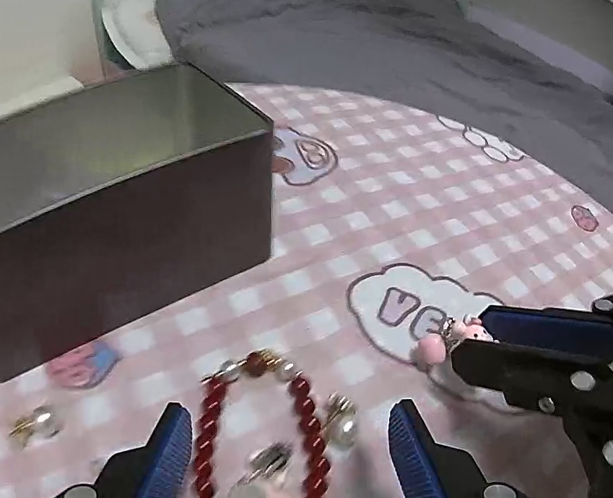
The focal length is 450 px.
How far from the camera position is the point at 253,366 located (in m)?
0.160

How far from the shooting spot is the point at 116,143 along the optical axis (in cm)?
21.6

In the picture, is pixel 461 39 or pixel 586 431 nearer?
pixel 586 431

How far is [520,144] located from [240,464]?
0.776m

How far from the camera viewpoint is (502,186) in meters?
0.268

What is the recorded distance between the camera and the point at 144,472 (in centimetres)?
8.0

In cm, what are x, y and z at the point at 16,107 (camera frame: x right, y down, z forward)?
(-79.8, -42.1, 101.4)

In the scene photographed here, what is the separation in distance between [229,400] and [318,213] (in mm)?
111

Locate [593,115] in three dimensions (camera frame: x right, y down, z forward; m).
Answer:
(0.674, -0.333, 0.868)

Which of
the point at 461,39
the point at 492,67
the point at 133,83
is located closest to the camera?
the point at 133,83

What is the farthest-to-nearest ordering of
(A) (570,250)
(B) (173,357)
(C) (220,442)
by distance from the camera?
(A) (570,250)
(B) (173,357)
(C) (220,442)

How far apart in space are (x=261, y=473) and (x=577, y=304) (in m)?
0.175

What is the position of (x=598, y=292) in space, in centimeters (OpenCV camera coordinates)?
(16.0, 1.9, 20.6)

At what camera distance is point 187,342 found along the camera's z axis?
168 millimetres

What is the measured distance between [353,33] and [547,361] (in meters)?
1.116

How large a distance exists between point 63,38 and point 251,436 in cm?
137.4

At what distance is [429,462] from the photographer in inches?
3.33

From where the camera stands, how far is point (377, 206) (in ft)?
0.781

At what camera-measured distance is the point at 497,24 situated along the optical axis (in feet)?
4.616

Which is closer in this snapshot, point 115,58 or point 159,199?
point 159,199

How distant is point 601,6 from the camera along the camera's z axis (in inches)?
40.68

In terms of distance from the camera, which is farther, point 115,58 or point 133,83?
point 115,58

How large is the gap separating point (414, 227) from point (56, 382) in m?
0.183
